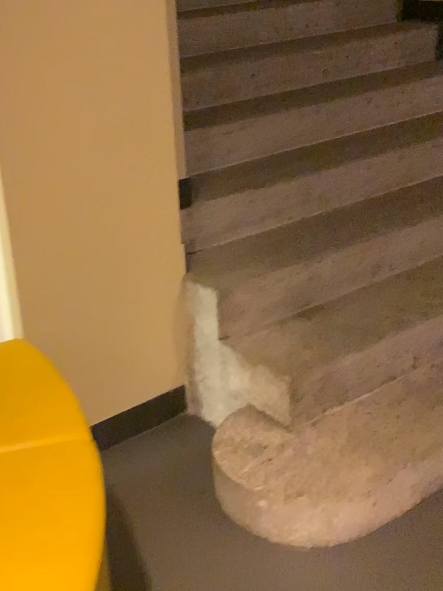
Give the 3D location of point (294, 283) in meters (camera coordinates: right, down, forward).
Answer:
(0.22, -0.04, 2.64)

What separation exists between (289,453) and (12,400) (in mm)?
784

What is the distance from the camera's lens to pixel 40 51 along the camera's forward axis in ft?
6.79

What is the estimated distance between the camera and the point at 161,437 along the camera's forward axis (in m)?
2.63

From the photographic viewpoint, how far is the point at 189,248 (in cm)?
267

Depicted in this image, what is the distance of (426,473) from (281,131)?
147 cm

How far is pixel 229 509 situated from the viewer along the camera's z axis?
7.25 ft

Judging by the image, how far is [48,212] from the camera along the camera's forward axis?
2.23 metres

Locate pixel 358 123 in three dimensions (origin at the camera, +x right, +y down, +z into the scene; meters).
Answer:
(0.55, -0.69, 3.42)

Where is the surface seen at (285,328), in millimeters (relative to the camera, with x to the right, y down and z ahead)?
(188, 95, 2535)

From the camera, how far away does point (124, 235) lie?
2.40m

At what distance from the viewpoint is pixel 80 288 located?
7.74 ft

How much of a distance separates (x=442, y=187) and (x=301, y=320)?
1.06m

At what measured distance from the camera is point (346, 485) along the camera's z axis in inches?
84.9

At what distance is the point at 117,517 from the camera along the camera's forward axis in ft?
7.41
